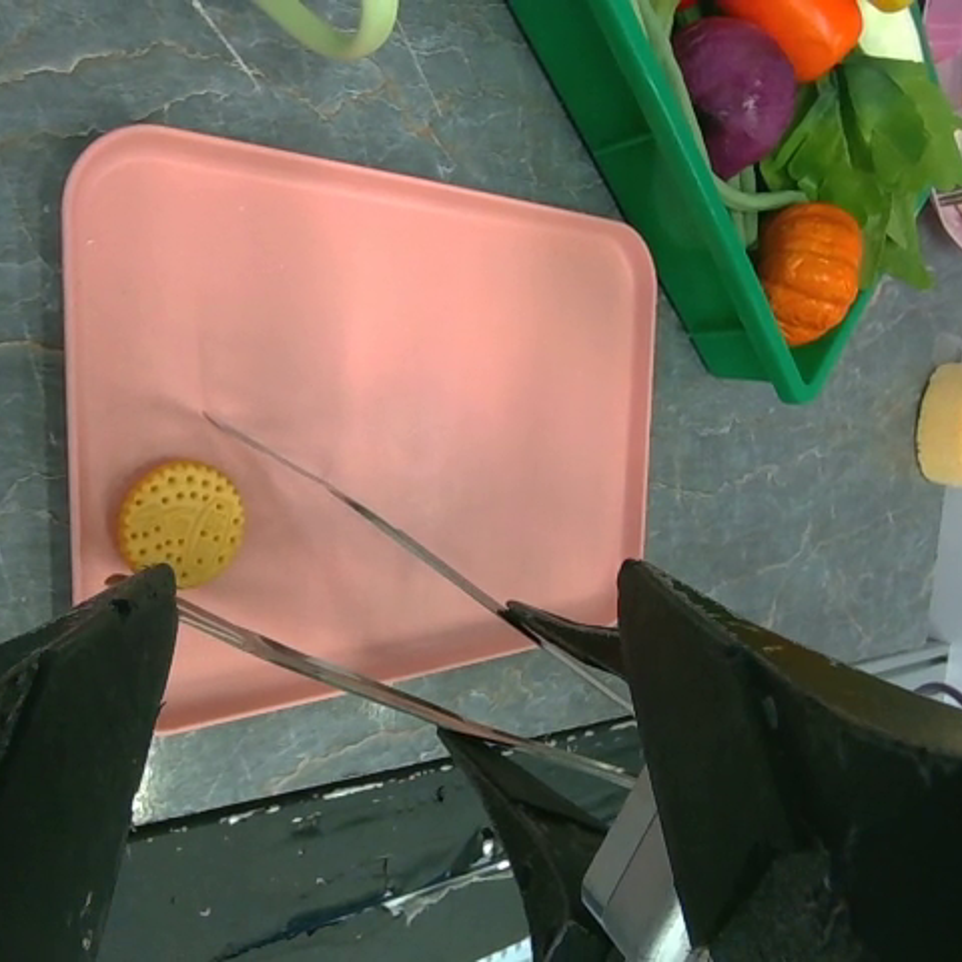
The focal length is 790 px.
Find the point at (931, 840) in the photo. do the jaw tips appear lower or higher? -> higher
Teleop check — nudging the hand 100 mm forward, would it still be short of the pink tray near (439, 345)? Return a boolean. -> true
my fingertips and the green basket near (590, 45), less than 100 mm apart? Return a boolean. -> false
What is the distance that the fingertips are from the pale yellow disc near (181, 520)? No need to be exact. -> roughly 158 mm
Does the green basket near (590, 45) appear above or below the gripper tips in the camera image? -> above
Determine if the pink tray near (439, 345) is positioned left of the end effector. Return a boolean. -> false
